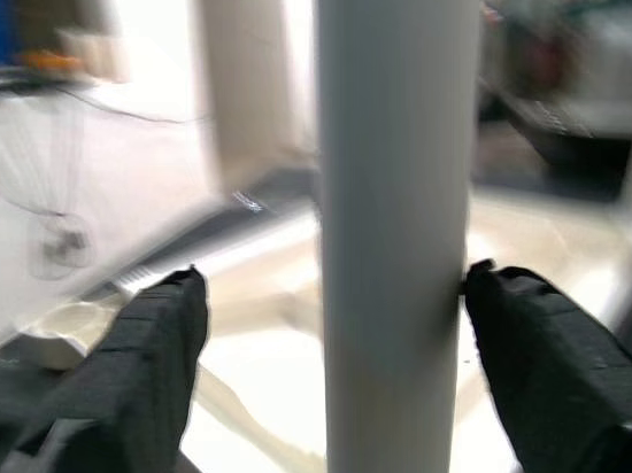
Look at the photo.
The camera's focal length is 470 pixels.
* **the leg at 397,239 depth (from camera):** 9 cm
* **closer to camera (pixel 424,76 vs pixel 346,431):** pixel 424,76
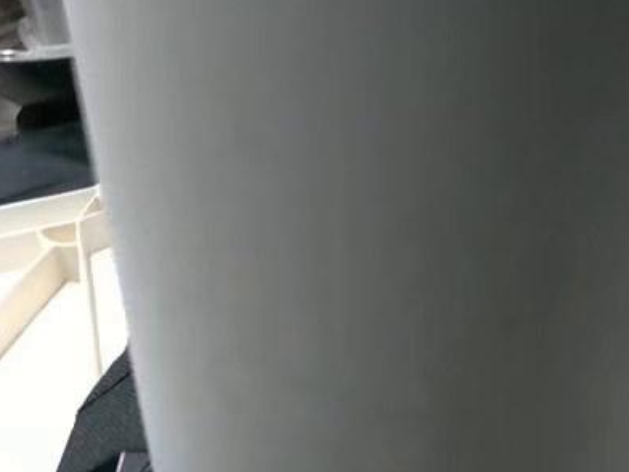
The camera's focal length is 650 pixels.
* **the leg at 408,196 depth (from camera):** 4 cm
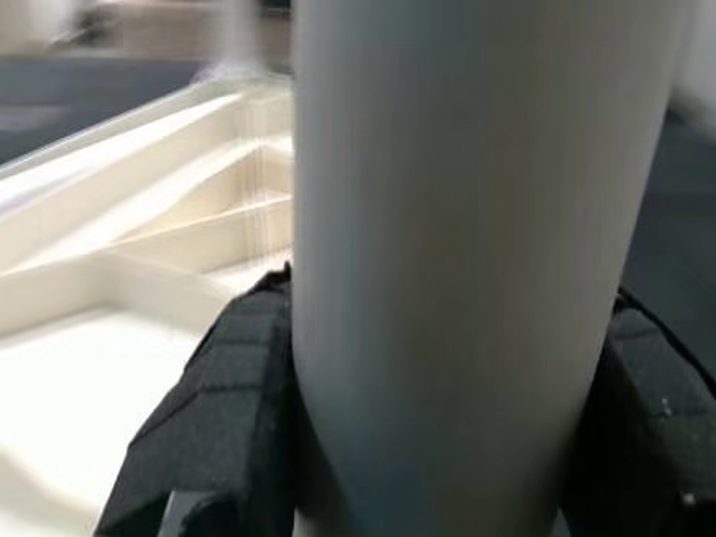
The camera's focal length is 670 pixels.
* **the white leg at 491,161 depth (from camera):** 5 cm
